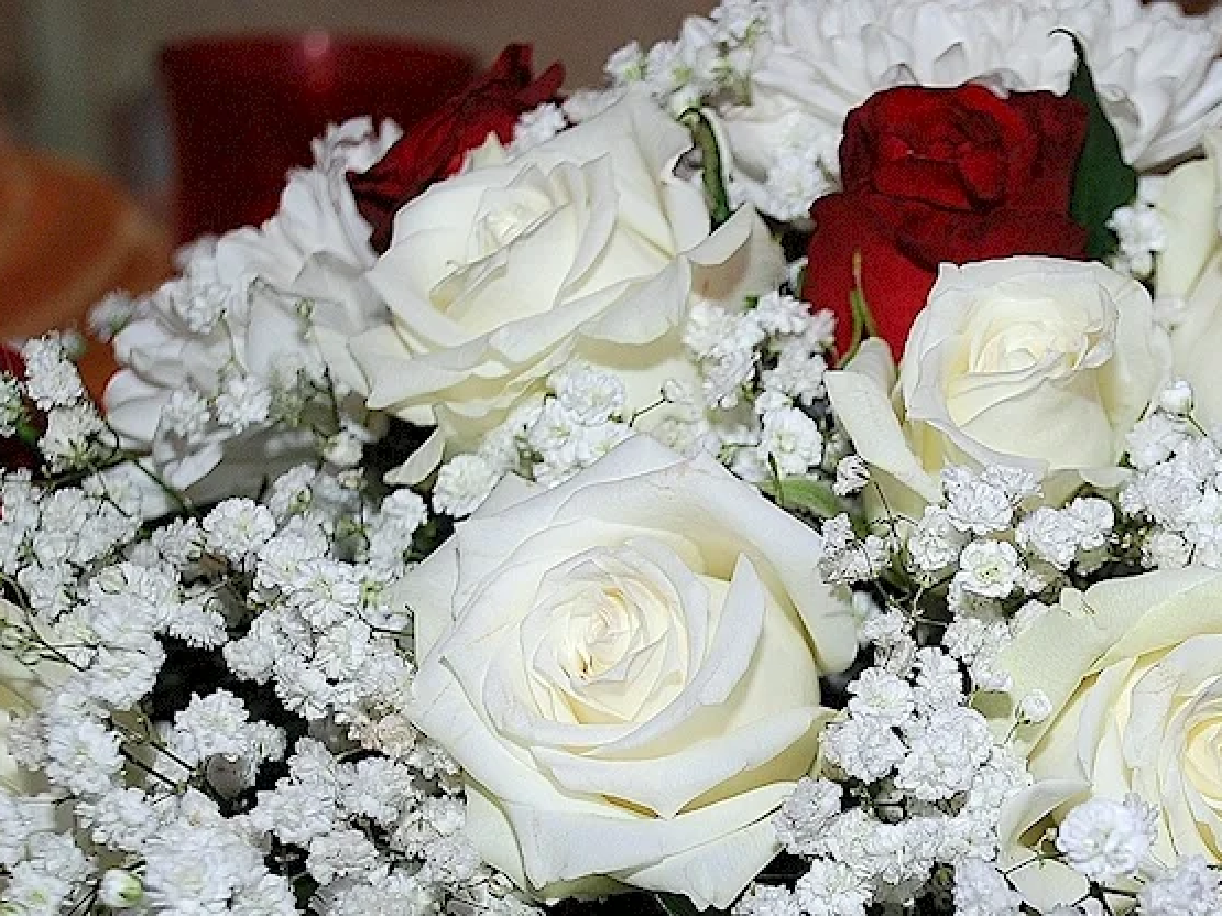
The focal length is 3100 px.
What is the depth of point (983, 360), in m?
0.477
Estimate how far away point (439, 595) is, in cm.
46.3
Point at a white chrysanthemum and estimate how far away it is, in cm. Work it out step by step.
Pixel: (254, 331)
Edges: (161, 476), (390, 124)
Apparent size = √((390 - 161)² + (476 - 124)²) = 420 px
Real size ≈ 7.2 cm
Distance = focal length · real size / apparent size = 3100 · 7.2 / 420 = 53.1 cm
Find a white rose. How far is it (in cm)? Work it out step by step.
Pixel: (628, 674)
Edges: (619, 881), (637, 441)
Apparent size = √((637 - 619)² + (881 - 441)²) = 440 px
Real size ≈ 6.5 cm
Distance = focal length · real size / apparent size = 3100 · 6.5 / 440 = 45.8 cm
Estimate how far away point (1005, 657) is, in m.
0.456
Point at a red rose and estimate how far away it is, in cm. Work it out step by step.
Pixel: (941, 197)
Edges: (804, 285), (1084, 106)
Apparent size = √((1084 - 804)² + (285 - 106)²) = 332 px
Real size ≈ 5.3 cm
Distance = focal length · real size / apparent size = 3100 · 5.3 / 332 = 49.5 cm
